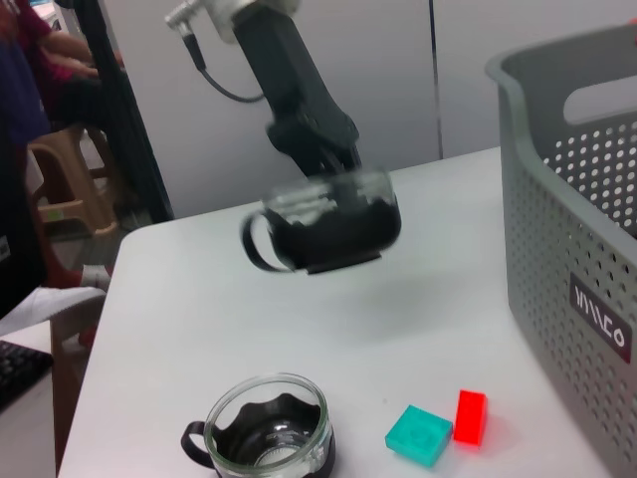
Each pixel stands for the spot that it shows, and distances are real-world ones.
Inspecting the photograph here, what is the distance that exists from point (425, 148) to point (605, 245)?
0.566 meters

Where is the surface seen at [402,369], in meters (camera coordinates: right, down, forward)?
(0.057, 0.093, 0.440)

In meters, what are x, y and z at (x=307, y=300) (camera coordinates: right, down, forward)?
(-0.015, 0.051, 0.534)

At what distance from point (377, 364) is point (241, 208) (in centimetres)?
32.9

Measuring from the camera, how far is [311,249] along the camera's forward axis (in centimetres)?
40.9

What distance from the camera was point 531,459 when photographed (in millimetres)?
358

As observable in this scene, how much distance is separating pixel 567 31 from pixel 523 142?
0.493m

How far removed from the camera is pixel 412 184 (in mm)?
691

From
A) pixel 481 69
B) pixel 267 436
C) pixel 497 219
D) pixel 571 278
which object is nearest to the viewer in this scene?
pixel 571 278

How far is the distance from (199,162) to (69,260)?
165.4cm

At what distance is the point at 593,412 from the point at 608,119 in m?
0.223

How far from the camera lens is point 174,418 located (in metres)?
0.439

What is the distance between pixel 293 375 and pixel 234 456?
0.060m

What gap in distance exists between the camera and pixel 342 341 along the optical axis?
0.479 metres

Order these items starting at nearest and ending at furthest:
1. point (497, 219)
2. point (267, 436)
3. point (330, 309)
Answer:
point (267, 436) → point (330, 309) → point (497, 219)

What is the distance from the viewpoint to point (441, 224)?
0.603 m

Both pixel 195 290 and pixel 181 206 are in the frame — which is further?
pixel 181 206

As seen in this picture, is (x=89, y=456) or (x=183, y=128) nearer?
(x=89, y=456)

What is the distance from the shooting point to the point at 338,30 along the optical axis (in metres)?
0.733

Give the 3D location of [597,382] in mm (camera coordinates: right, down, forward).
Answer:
(146, 75, 325)

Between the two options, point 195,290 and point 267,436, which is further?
point 195,290

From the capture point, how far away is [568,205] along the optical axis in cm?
29.9

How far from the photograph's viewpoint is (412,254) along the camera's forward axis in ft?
1.858
